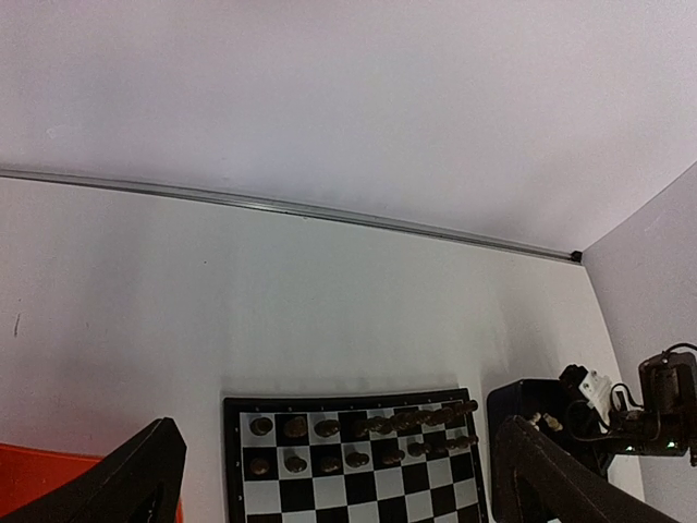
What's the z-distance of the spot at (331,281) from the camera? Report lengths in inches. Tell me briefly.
Roughly 17.4 inches from the viewpoint.
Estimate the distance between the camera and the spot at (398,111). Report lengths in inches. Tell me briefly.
Around 15.4 inches.
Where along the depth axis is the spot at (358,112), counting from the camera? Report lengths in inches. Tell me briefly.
15.2 inches, roughly.
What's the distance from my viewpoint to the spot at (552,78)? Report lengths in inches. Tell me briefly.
13.8 inches or so.
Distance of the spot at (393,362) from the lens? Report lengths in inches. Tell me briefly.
16.4 inches from the camera.
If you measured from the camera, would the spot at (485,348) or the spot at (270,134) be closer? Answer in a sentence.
The spot at (270,134) is closer to the camera.
